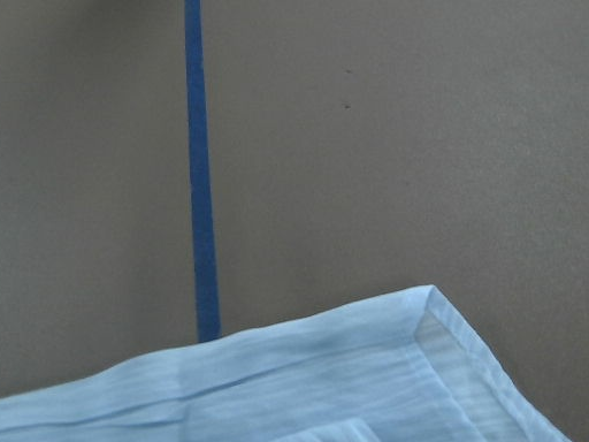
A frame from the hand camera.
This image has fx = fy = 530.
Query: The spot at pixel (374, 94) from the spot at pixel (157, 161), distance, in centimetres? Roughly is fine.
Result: 11 cm.
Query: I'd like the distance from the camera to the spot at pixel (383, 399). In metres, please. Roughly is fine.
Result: 0.18 m.
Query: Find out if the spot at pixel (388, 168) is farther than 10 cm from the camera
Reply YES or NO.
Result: YES.
